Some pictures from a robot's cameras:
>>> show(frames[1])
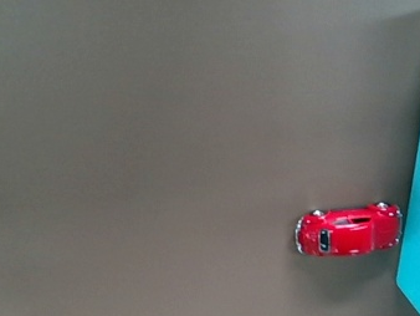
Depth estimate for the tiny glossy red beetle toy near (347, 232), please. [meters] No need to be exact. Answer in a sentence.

The tiny glossy red beetle toy near (347, 232) lies at roughly 0.39 meters from the camera.

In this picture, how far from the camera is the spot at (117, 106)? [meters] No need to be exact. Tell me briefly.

The spot at (117, 106) is at a depth of 0.39 meters.

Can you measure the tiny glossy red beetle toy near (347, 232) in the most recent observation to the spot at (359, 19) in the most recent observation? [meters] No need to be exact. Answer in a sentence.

The estimated distance from the spot at (359, 19) in the most recent observation to the tiny glossy red beetle toy near (347, 232) in the most recent observation is 0.17 meters.

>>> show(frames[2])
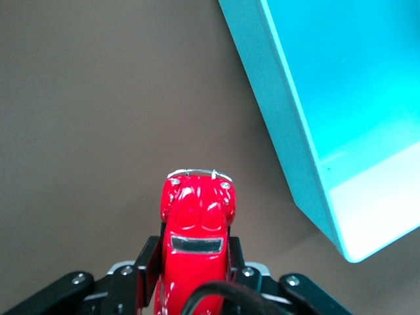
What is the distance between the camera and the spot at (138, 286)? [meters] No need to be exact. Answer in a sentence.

The z-distance from the camera to the spot at (138, 286) is 0.11 meters.

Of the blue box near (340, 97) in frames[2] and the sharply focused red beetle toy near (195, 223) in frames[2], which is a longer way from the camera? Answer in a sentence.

Of the blue box near (340, 97) in frames[2] and the sharply focused red beetle toy near (195, 223) in frames[2], the one with the larger depth is the blue box.

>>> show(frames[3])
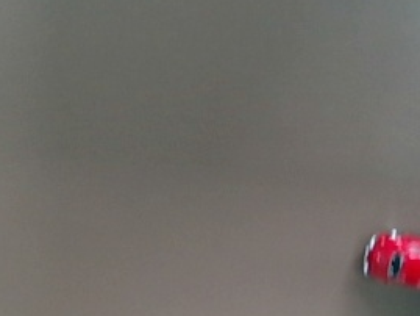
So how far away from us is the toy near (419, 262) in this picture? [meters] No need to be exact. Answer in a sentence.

Along the camera's viewing axis, the toy near (419, 262) is 0.47 meters out.

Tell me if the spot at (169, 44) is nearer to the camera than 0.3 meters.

no

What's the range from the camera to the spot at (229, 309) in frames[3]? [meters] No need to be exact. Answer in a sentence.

From where the picture was taken, the spot at (229, 309) in frames[3] is about 0.52 meters away.

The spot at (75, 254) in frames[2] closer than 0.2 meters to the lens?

no

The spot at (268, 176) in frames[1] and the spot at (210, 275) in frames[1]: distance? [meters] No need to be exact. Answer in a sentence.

From the spot at (268, 176) in frames[1] to the spot at (210, 275) in frames[1] it is 0.11 meters.

